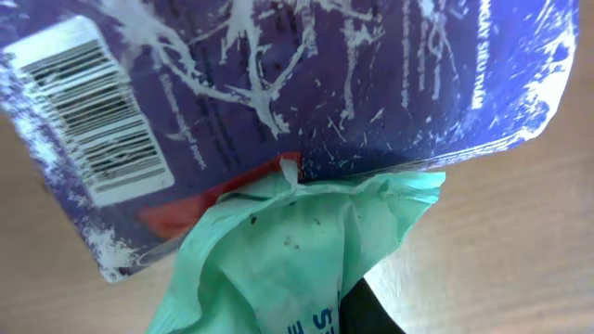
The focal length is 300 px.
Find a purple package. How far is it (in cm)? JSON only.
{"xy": [306, 83], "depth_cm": 7.2}
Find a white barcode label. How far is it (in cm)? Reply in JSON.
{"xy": [93, 110], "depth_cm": 7.0}
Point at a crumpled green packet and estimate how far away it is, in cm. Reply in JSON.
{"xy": [289, 250], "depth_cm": 7.0}
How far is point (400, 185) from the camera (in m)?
0.089
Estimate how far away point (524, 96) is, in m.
0.079
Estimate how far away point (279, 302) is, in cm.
6.8
